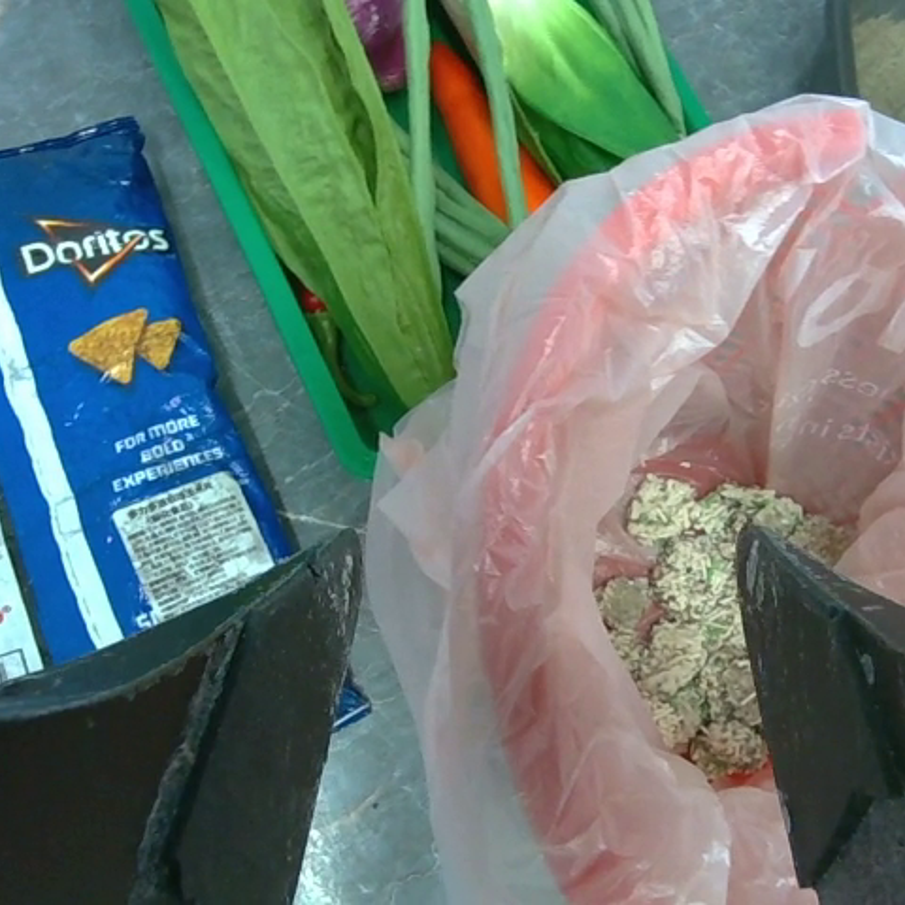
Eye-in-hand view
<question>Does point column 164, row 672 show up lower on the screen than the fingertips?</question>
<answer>Yes</answer>
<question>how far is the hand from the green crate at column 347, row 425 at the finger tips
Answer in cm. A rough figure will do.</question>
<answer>18 cm</answer>
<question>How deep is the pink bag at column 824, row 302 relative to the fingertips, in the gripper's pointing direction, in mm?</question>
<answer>122 mm</answer>
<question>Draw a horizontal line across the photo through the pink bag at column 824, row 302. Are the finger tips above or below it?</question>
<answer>Below</answer>
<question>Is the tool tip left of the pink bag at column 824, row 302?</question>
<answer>Yes</answer>
